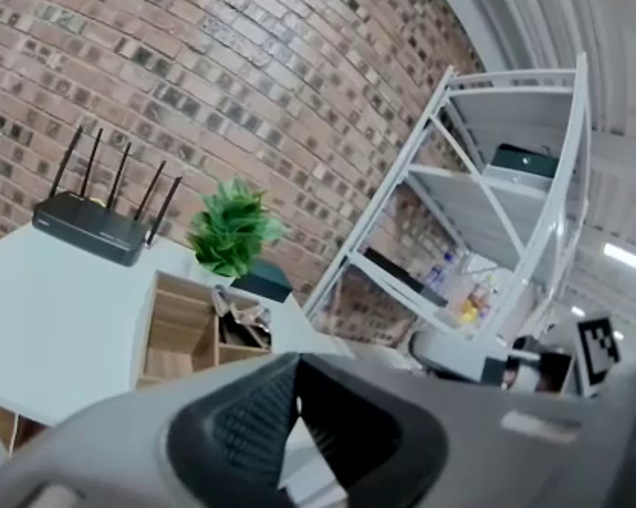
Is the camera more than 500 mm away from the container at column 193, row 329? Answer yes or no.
No

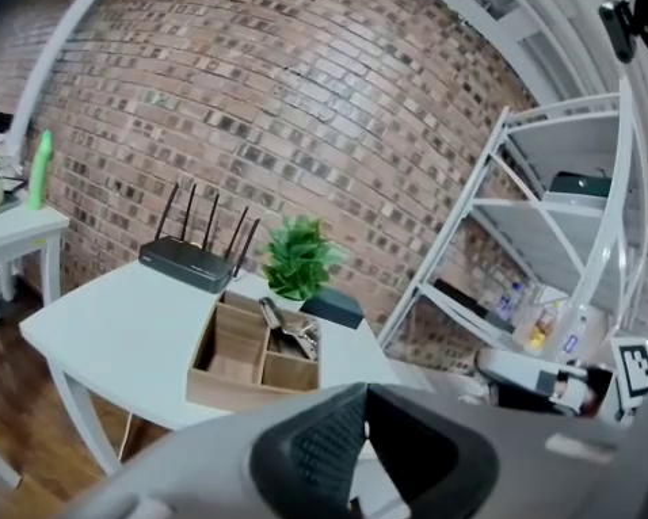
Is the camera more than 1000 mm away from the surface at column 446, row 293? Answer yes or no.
No

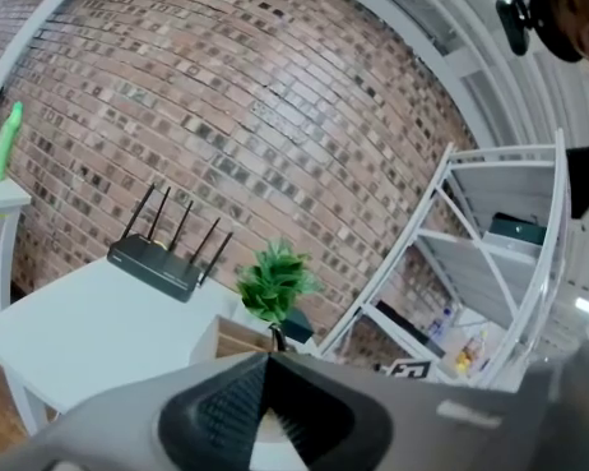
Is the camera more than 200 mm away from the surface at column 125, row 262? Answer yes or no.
Yes

